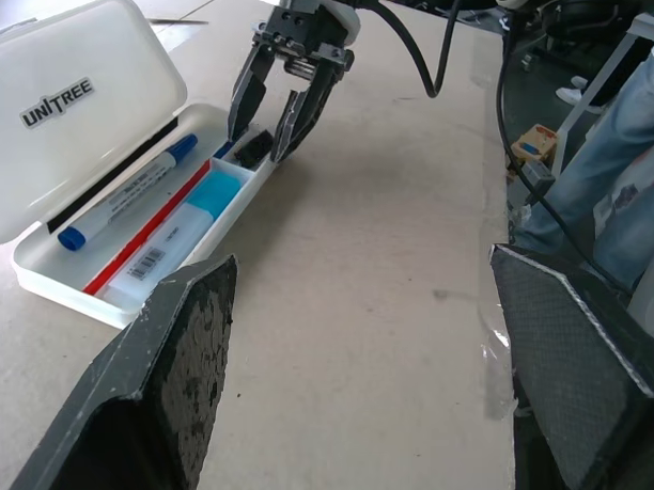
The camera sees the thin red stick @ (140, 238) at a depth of 9.9 in.
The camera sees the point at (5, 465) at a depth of 6.6 in.
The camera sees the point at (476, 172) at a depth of 14.4 in.
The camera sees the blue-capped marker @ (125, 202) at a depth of 10.6 in.
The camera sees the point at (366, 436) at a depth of 7.8 in.
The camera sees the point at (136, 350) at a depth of 2.5 in.
